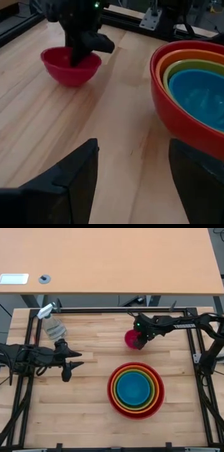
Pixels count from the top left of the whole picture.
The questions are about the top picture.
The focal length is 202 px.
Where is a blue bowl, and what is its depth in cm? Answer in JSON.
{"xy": [211, 99], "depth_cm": 39.1}
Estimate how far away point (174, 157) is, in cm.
9.6
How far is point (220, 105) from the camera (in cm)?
38.4
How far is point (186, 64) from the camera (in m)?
0.39
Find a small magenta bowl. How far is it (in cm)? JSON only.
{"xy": [69, 70], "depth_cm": 36.1}
